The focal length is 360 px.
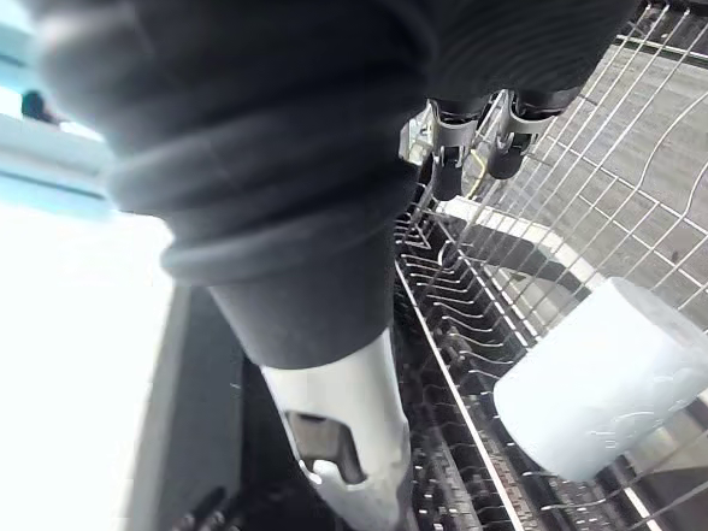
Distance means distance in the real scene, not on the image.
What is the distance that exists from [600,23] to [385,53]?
0.05 meters

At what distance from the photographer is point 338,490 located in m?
0.07

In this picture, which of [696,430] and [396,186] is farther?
[696,430]

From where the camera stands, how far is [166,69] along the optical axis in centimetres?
4.0

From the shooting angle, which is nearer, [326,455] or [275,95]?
[275,95]

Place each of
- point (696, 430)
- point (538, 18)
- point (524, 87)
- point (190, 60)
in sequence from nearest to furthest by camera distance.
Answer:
point (190, 60) → point (538, 18) → point (524, 87) → point (696, 430)

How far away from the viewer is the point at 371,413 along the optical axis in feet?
0.23

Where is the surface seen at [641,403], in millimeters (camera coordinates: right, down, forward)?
(112, 54, 140)

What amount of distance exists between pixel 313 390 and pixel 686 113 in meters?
0.36

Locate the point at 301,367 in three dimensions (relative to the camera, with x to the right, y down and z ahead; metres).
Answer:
(-0.009, 0.018, 0.063)

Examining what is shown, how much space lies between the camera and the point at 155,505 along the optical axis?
10.9cm

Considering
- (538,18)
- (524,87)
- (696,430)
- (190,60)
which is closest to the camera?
(190,60)

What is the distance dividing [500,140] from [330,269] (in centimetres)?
13.9

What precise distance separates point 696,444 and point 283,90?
0.28 meters

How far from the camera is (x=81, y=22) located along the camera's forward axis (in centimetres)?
3.9

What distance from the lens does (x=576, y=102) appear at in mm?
366

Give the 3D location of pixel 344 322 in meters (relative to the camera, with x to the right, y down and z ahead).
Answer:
(-0.002, 0.009, 0.060)

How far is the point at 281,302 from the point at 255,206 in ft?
0.05

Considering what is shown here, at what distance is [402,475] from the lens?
77 millimetres

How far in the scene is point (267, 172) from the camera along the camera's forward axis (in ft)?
0.16

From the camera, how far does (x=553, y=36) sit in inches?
2.90

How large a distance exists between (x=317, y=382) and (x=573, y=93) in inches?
4.33
